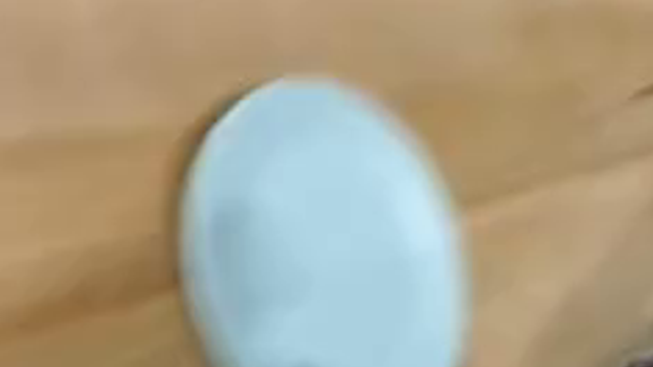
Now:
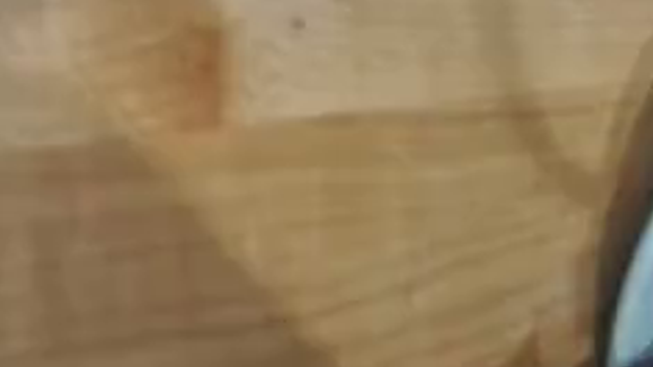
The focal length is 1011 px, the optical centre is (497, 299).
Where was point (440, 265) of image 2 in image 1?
[17, 244]
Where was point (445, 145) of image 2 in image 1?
[2, 173]
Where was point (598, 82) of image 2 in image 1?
[148, 128]
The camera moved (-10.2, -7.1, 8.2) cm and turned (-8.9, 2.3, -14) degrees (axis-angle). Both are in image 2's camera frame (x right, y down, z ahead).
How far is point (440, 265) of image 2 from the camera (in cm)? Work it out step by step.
Match in image 1: (17, 244)
Lens distortion: small
With the camera's turn undone = (17, 244) rotated by (8.9, -2.3, 14) degrees = (0, -44)
Parallax in x = 0 − 440 = -440 px
Pixels from centre = 0 − 497 = -497 px
Depth = (focal length × move right − pixels from centre × move ahead) / parallax = (1011 × (-10.2) − (-497) × 8.2) / (-440) = (-10312.2 − (-4075.4)) / (-440) = -6236.8 / (-440) = 14.2 cm
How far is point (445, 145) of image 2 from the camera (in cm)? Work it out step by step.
Match in image 1: (2, 173)
Lens distortion: small
With the camera's turn undone = (2, 173) rotated by (8.9, -2.3, 14) degrees = (-3, -125)
Parallax in x = -3 − 445 = -448 px
Pixels from centre = -3 − 497 = -500 px
Depth = (focal length × move right − pixels from centre × move ahead) / parallax = (1011 × (-10.2) − (-500) × 8.2) / (-448) = (-10312.2 − (-4100)) / (-448) = -6212.2 / (-448) = 13.9 cm
